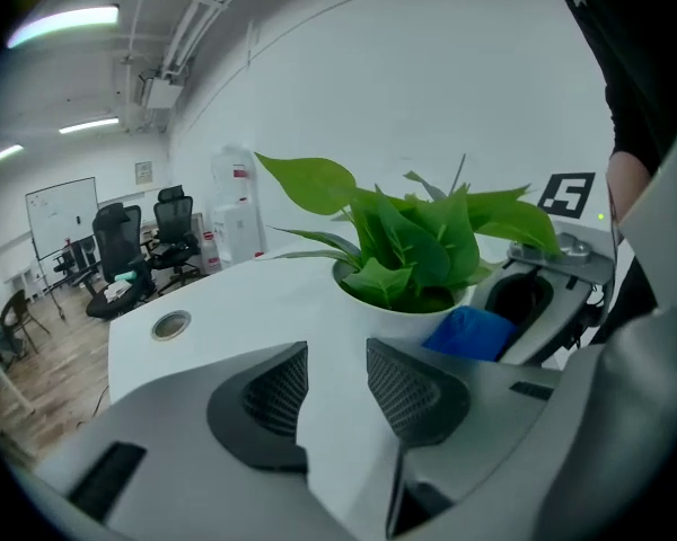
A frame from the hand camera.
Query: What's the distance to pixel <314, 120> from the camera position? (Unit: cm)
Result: 76.1 centimetres.
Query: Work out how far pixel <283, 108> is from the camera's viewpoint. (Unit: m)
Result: 0.816 metres.
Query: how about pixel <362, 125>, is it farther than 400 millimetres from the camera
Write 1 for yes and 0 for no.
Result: 1
